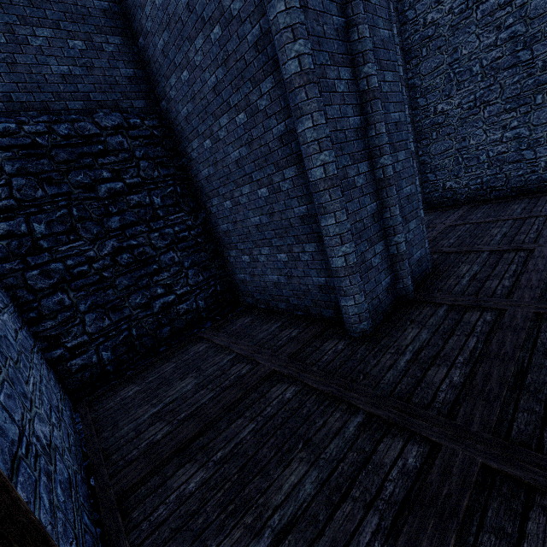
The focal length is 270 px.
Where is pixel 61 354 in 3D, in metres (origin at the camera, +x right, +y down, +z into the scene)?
(-4.41, 1.69, 5.71)

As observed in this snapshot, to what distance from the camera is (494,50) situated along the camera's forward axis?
34.0ft

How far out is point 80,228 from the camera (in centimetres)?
617

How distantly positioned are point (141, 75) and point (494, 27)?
1264cm

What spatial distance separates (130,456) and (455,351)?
492cm

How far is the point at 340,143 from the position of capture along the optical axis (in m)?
4.43

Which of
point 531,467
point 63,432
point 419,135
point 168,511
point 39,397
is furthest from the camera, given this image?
point 419,135

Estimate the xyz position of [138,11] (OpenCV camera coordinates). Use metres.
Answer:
(-3.29, -6.36, 6.64)

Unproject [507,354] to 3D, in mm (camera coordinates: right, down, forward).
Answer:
(3097, 1070, 3623)

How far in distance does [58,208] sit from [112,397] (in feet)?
13.7

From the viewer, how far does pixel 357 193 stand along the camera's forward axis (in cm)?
476

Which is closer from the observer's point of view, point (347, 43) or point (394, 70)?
point (347, 43)

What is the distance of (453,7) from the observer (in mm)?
10695

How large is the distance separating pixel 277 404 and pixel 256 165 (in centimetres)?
456

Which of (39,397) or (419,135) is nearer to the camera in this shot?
(39,397)

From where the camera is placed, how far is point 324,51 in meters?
4.13

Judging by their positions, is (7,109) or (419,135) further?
(419,135)

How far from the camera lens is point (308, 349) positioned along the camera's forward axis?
203 inches

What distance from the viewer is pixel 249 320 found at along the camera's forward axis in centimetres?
728

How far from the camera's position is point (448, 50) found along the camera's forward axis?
11281 millimetres

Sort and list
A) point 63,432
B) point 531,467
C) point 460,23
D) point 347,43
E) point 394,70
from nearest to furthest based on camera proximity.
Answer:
1. point 531,467
2. point 63,432
3. point 347,43
4. point 394,70
5. point 460,23

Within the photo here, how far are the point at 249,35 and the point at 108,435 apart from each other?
7073 mm

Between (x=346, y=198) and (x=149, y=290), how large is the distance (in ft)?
17.3
